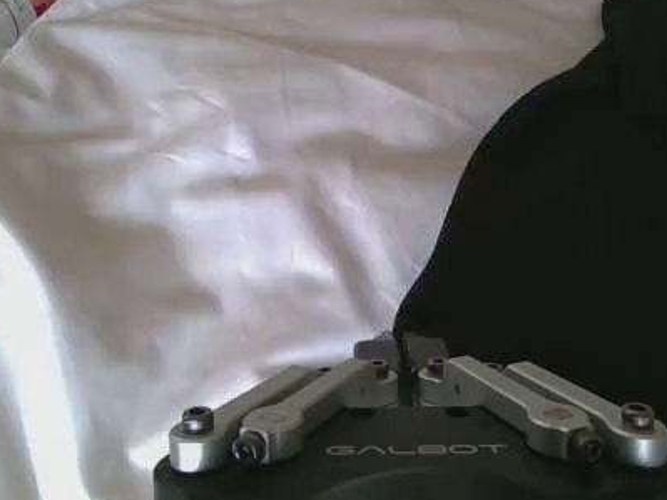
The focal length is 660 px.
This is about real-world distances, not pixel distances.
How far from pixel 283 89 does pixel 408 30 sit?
0.13 m

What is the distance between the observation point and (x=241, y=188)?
1.246 ft

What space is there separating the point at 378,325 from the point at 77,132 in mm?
204

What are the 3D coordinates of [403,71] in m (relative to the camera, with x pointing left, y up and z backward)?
(-0.051, 0.129, -0.465)

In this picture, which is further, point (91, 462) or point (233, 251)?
point (233, 251)

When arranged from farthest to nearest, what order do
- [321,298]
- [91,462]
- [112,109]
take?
[112,109]
[321,298]
[91,462]

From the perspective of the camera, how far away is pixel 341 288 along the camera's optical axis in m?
0.36

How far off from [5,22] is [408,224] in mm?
502

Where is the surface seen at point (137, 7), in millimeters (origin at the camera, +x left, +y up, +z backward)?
(139, 172, -460)

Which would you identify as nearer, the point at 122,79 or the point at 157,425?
the point at 157,425

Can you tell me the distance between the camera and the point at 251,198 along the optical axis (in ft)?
1.24

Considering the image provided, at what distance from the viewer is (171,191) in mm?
372

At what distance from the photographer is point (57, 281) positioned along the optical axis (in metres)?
0.32

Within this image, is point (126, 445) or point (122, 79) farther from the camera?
point (122, 79)

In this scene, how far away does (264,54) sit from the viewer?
442mm

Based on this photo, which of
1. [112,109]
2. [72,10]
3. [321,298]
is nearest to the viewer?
[321,298]

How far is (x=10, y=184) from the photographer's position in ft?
1.12

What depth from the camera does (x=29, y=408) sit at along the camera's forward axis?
29.6cm

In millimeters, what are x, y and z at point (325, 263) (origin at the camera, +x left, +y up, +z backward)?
(4, -7, -365)

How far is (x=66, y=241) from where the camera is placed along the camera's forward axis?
13.25 inches

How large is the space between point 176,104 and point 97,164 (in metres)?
0.06

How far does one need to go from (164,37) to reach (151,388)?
241mm

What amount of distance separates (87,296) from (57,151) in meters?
0.10
